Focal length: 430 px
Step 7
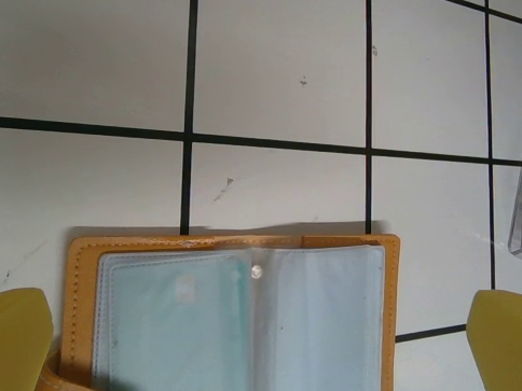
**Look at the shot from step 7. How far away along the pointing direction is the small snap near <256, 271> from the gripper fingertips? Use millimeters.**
Around 74 millimeters.

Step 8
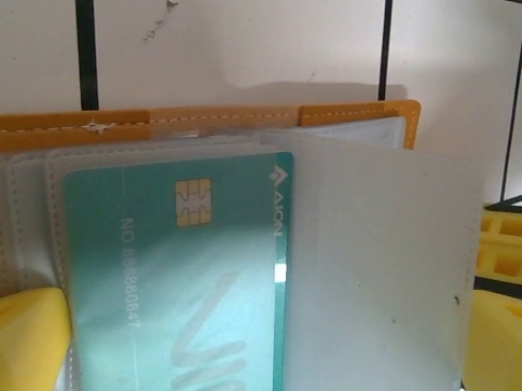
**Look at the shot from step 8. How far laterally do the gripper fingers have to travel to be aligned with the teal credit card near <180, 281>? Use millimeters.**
Left 18 millimeters.

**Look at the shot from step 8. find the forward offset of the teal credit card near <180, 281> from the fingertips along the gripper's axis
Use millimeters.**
Around 7 millimeters.

